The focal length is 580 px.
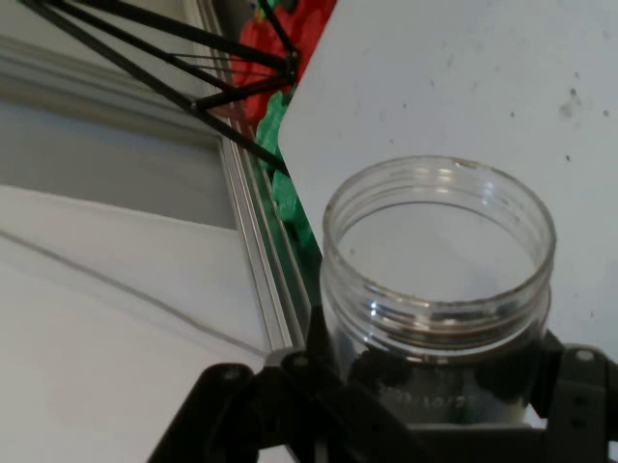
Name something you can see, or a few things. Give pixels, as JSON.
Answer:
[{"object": "clear plastic jar", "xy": [436, 280]}]

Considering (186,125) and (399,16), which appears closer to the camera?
(399,16)

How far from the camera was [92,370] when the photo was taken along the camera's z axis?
26.08 inches

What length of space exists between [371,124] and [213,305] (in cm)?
36.0

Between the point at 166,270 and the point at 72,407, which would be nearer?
the point at 72,407

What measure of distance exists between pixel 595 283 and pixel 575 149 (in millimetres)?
90

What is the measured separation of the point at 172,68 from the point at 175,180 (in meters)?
0.337

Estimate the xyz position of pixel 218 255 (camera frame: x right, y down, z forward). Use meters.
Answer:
(-0.141, 0.037, 0.908)

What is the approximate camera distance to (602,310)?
13.73 inches

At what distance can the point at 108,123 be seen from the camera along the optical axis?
3.413 feet

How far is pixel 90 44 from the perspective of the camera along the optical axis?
2.481ft

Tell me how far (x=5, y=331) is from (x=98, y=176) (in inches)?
13.22

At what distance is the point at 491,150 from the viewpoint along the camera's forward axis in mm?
453

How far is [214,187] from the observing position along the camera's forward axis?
3.417ft

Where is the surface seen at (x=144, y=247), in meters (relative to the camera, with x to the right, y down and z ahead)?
(-0.239, 0.023, 0.849)

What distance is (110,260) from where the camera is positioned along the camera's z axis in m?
0.801

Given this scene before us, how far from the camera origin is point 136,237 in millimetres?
858

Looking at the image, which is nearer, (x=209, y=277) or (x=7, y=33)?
(x=209, y=277)
